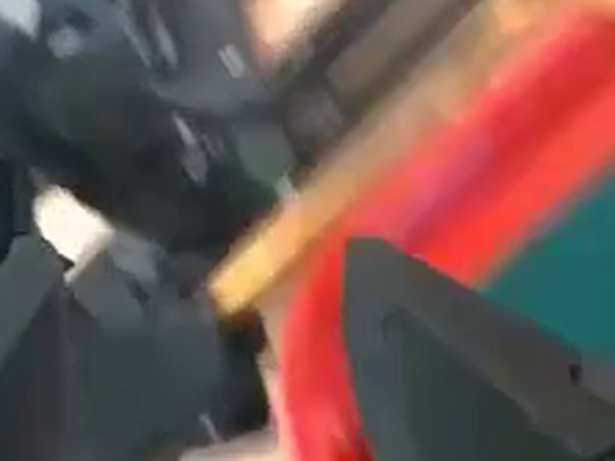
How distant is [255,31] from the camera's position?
500 mm

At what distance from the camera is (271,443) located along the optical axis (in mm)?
389

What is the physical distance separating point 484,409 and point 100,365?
0.433ft

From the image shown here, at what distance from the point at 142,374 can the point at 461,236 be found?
0.640ft

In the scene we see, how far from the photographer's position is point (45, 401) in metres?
0.085

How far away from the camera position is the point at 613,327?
30.2 cm

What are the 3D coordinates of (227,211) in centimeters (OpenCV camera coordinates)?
(-4.0, -1.0, 43.2)

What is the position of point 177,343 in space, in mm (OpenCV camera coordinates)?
(-28, 24, 192)

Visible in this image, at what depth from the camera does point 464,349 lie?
85mm

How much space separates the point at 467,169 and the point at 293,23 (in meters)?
0.164

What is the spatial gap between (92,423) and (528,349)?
0.143 meters

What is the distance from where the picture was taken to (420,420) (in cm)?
9.5

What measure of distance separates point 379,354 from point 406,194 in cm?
26.5

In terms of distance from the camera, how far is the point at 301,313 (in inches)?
14.79

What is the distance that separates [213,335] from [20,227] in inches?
4.43

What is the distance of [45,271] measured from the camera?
0.291ft

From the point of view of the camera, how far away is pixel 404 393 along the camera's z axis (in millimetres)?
99

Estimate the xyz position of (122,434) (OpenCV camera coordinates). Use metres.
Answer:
(-0.042, 0.046, 0.203)
